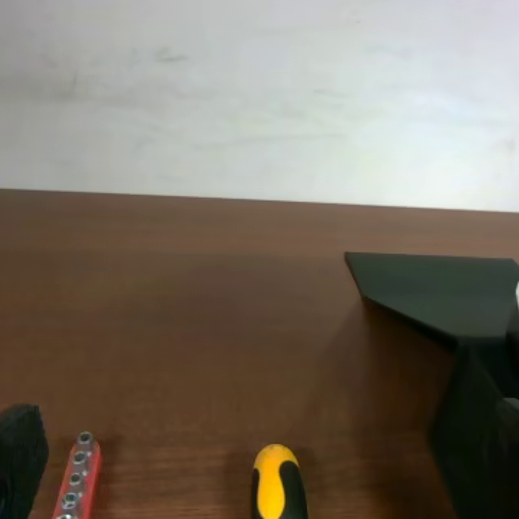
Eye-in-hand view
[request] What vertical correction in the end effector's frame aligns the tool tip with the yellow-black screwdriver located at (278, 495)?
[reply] Down by 13.6 cm.
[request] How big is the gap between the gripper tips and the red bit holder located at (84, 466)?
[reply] ~20.3 cm.
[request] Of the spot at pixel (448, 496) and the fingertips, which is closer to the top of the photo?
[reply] The fingertips.
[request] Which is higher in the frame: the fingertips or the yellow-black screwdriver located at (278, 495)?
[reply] The fingertips.
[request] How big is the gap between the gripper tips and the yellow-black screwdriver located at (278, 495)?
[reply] ~16.2 cm.
